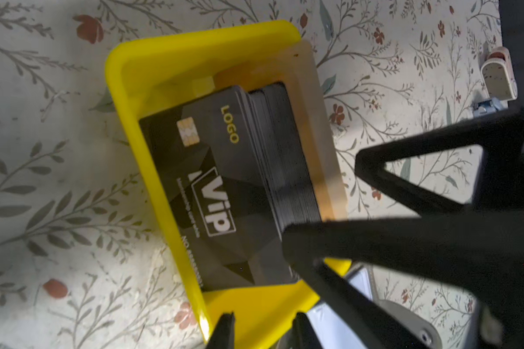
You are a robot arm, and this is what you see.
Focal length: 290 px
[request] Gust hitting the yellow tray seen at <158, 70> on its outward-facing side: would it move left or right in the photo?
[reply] Right.
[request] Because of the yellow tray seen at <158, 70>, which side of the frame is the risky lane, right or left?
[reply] Left.
